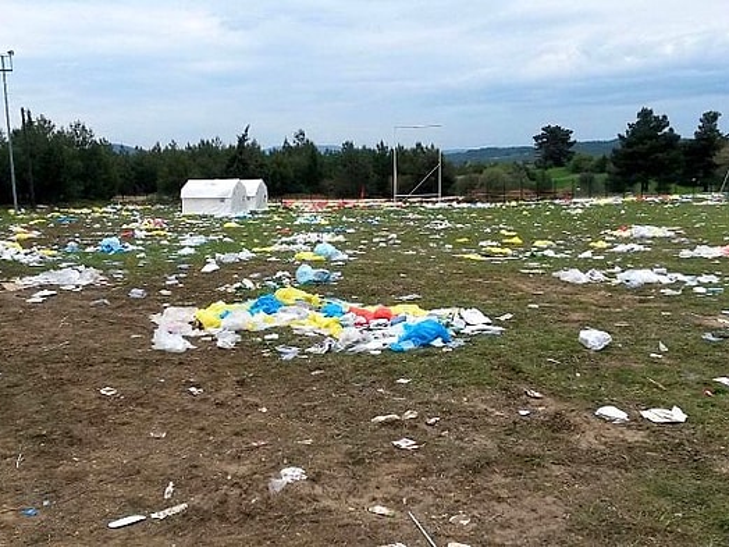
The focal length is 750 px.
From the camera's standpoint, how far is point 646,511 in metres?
3.12

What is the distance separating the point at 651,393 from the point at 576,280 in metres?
4.53

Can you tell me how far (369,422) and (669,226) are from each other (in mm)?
14647

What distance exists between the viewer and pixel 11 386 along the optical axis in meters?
5.19

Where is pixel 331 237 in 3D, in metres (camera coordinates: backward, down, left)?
(-16.02, -0.78, 0.70)

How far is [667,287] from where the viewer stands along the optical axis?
27.7ft

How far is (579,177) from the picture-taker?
44.2 metres

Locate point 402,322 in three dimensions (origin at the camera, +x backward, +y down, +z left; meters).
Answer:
(-6.51, 0.42, -0.33)

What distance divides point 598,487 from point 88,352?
4313 millimetres

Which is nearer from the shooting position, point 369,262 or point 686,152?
point 369,262

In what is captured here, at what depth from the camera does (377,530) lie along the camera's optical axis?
3.03 meters

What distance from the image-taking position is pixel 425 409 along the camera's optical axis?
4.47 m

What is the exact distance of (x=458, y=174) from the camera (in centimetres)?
4452

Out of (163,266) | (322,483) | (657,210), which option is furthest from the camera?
(657,210)

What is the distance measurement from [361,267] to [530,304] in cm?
353

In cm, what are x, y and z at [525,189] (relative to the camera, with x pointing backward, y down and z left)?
(-4029, -448, -861)

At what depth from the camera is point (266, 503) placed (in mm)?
3296

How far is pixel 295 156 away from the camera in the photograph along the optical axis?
47364 millimetres

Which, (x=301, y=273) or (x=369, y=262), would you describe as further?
(x=369, y=262)

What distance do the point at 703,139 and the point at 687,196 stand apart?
356 inches

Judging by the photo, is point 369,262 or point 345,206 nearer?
point 369,262

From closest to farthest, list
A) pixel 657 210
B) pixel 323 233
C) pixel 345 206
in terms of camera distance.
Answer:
pixel 323 233 < pixel 657 210 < pixel 345 206

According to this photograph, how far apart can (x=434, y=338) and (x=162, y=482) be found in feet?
9.42
